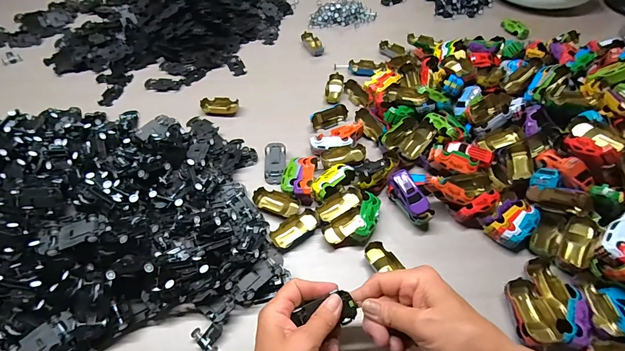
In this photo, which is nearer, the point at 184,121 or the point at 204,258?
the point at 204,258

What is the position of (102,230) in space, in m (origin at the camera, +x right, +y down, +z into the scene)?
(-0.217, 0.056, 0.349)

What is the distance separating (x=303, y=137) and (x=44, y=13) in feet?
2.210

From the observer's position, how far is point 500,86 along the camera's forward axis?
566 mm

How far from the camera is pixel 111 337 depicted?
347 millimetres

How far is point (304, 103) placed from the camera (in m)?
0.587

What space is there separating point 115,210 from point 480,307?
423 millimetres

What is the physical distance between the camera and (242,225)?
423mm

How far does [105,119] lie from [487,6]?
0.831m

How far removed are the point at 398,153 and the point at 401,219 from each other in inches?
4.13

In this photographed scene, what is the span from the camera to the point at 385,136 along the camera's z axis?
502 millimetres

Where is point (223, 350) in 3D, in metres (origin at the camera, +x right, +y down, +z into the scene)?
(-0.091, 0.179, 0.351)

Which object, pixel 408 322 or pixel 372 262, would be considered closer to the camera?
pixel 408 322

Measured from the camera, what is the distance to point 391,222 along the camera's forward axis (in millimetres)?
447

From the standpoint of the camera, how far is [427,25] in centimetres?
76.1

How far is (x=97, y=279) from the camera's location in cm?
34.7

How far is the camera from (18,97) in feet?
1.973

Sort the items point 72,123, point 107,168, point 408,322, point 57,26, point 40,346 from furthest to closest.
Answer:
point 57,26, point 72,123, point 107,168, point 40,346, point 408,322

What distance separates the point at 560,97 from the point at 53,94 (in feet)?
2.730

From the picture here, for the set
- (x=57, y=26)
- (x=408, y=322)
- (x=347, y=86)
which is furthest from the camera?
(x=57, y=26)

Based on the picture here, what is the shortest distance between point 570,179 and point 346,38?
1.594ft

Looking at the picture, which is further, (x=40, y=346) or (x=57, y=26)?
(x=57, y=26)

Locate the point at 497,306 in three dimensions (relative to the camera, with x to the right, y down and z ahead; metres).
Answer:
(0.205, 0.145, 0.388)
